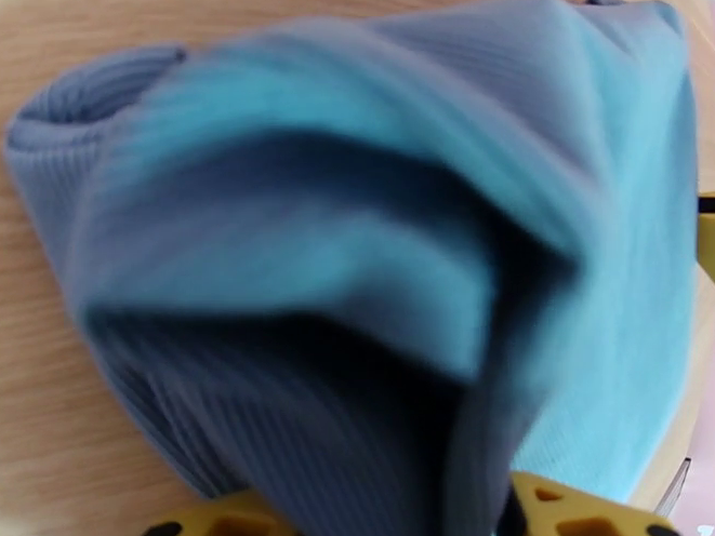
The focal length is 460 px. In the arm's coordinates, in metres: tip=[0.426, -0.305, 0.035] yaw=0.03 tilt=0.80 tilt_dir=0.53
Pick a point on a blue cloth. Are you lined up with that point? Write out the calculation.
Blue cloth: at (372, 264)
Where the gripper would land if lowered vertically: (355, 452)
Gap right in the picture: about -0.012 m (as if seen from straight overhead; perspective puts the point's pixel right of the landing spot)
Gap up in the picture: about 0.050 m
Picture right, in the arm's axes = (cos(yaw), sin(yaw)) = (cos(0.03), sin(0.03)) = (1.000, 0.030)
Picture up, in the arm's axes = (-sin(yaw), cos(yaw)) = (-0.030, 1.000)
Move = gap right * picture right + gap up * picture up = -0.012 * (1.000, 0.030) + 0.050 * (-0.030, 1.000) = (-0.013, 0.050) m
Target = tip + move = (0.426, -0.305) + (-0.013, 0.050) = (0.413, -0.255) m
Distance to move = sqrt((-0.013)^2 + 0.050^2) = 0.052 m
Lined up (within 0.02 m)? 0.052 >= 0.02, so no
